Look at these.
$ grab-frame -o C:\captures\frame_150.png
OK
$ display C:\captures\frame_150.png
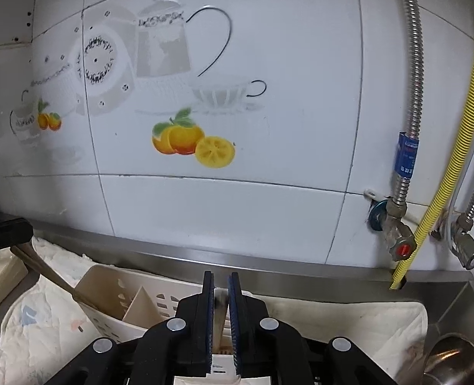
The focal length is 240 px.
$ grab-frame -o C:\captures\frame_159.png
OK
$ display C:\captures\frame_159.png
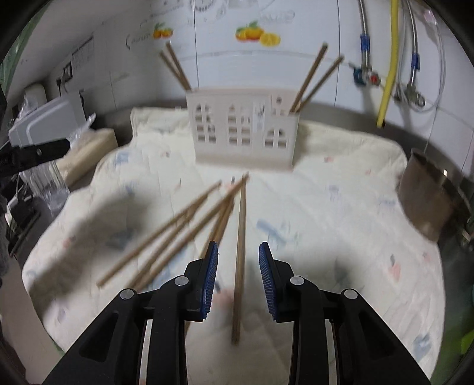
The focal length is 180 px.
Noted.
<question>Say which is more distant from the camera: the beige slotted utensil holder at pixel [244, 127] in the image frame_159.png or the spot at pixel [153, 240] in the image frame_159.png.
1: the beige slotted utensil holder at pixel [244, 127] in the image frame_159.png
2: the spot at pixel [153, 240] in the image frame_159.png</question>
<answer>1</answer>
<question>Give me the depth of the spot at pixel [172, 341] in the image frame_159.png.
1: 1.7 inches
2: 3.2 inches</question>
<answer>1</answer>
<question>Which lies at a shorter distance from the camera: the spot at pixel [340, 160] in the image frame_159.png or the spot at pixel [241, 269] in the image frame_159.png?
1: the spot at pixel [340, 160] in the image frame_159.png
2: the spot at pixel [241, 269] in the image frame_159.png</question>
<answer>2</answer>
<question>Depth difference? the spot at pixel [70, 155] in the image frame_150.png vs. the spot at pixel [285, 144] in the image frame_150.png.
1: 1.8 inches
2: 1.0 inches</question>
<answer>1</answer>
